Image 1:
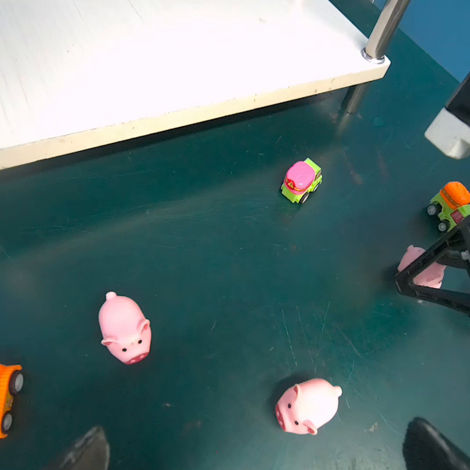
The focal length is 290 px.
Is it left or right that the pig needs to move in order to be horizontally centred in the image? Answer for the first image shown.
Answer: left
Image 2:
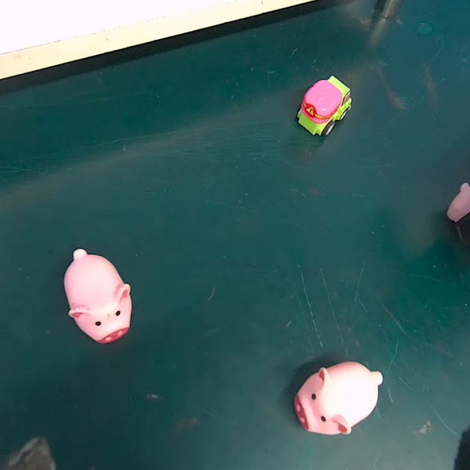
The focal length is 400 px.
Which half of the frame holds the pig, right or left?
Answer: right
